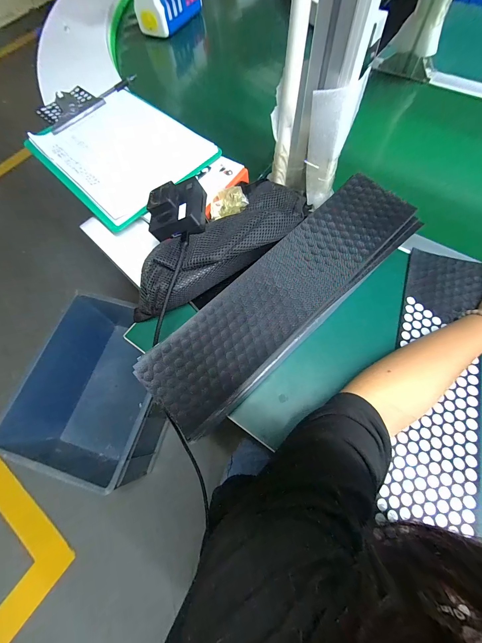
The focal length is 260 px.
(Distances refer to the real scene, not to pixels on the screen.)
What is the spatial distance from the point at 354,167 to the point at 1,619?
1.802m

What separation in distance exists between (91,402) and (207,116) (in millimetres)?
1183

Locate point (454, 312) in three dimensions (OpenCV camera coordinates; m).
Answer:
(0.292, -0.013, 0.358)

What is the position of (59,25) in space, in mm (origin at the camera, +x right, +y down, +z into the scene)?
(-492, -804, 713)

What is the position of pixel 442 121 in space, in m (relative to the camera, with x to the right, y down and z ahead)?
(0.512, -0.508, 0.667)

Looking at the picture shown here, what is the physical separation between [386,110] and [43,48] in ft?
2.862

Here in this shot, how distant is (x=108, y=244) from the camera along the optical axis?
16.48 inches

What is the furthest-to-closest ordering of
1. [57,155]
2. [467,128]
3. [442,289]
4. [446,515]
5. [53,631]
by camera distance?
[53,631] → [467,128] → [57,155] → [442,289] → [446,515]

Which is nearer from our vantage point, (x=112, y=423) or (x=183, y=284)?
(x=183, y=284)

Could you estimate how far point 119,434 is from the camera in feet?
3.493

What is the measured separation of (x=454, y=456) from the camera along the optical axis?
11.67 inches

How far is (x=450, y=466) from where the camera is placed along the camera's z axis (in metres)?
0.292

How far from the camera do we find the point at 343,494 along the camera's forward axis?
218 mm

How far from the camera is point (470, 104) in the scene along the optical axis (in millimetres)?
600

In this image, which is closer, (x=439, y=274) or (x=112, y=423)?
(x=439, y=274)

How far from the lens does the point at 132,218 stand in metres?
0.414

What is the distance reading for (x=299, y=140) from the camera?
368mm

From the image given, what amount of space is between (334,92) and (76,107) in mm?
505

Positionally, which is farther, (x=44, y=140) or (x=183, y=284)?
(x=44, y=140)

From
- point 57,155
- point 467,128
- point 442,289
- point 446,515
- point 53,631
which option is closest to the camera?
point 446,515

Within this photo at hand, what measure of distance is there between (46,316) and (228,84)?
149.4 cm

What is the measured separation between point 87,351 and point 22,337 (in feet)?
1.754

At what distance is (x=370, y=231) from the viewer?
1.164ft
